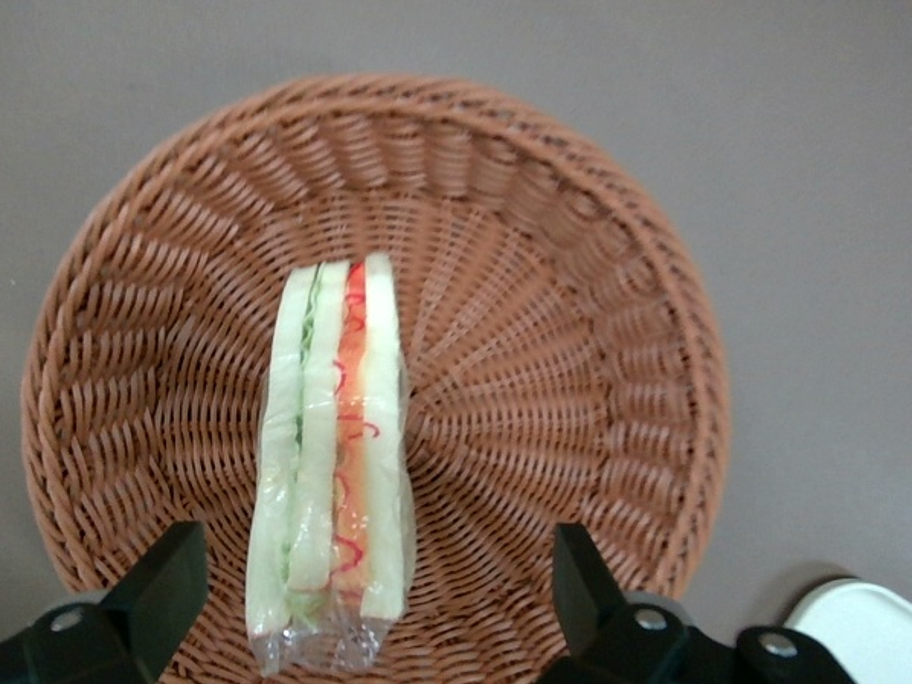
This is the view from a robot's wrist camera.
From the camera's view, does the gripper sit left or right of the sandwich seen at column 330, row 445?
Right
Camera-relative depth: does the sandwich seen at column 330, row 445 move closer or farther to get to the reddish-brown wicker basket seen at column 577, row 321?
Farther
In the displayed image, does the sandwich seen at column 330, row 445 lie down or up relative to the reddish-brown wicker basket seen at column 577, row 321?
Down
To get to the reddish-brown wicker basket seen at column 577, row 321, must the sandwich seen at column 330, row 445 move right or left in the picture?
Right
